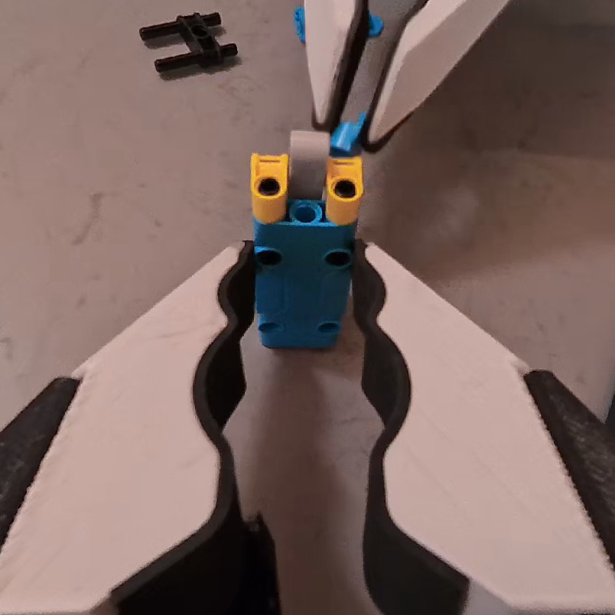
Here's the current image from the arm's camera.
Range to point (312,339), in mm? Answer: 176 millimeters
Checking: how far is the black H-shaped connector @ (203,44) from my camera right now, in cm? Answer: 22.6 centimeters
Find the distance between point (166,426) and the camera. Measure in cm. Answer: 8.5 centimeters
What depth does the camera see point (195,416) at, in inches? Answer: 3.4 inches
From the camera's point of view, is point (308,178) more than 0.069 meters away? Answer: yes
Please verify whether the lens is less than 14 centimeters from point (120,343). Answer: yes
